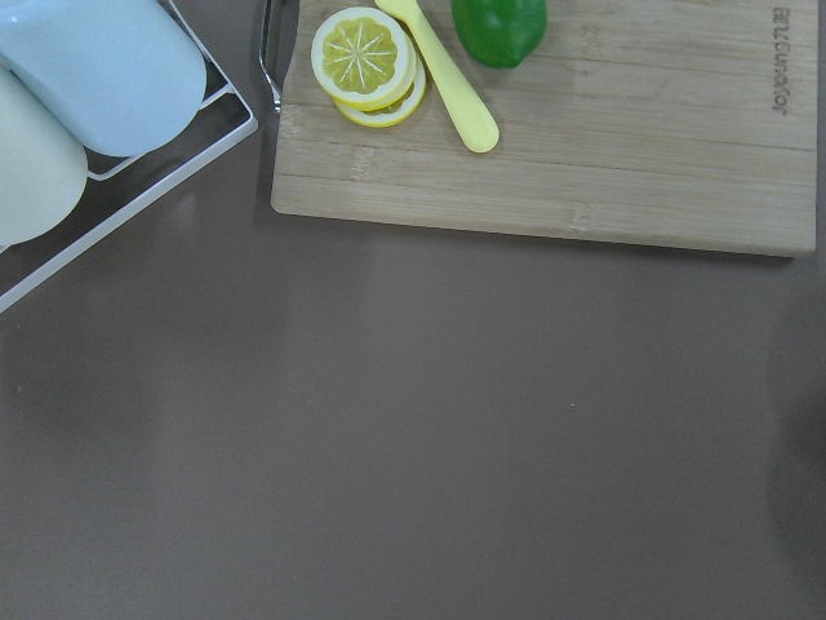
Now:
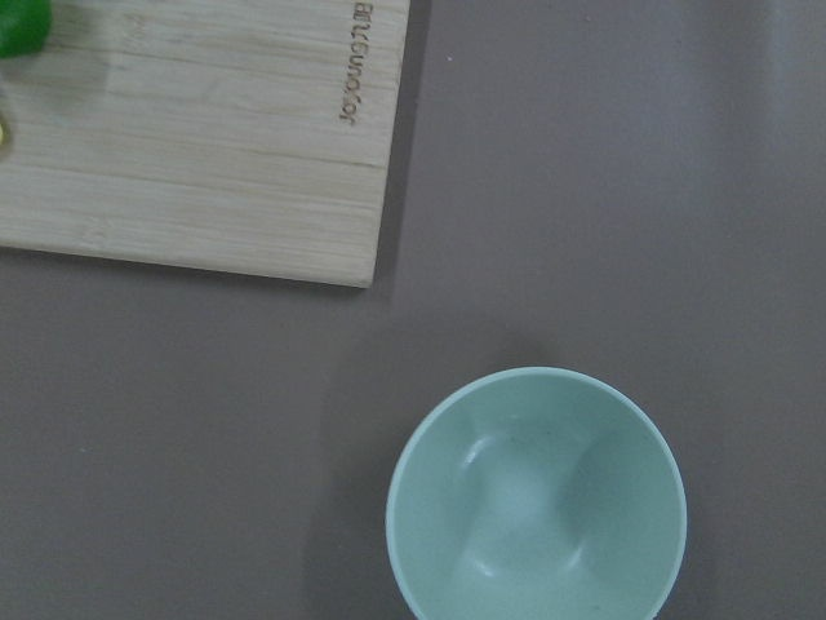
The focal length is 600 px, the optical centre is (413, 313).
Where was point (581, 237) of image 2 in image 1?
out of view
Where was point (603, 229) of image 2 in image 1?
out of view
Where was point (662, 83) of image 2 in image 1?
out of view
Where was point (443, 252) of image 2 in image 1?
out of view
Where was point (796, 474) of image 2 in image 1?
out of view
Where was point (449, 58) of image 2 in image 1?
out of view
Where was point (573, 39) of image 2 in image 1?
out of view
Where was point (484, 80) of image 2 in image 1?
out of view
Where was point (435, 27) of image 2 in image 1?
out of view
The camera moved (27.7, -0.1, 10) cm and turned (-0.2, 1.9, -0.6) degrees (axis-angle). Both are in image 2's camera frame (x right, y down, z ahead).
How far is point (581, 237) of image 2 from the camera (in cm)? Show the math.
In image 1: out of view, so can't triangulate
Depth by eye: about 29.0 cm
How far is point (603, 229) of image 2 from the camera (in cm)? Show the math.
In image 1: out of view, so can't triangulate
Depth by eye: about 29.0 cm
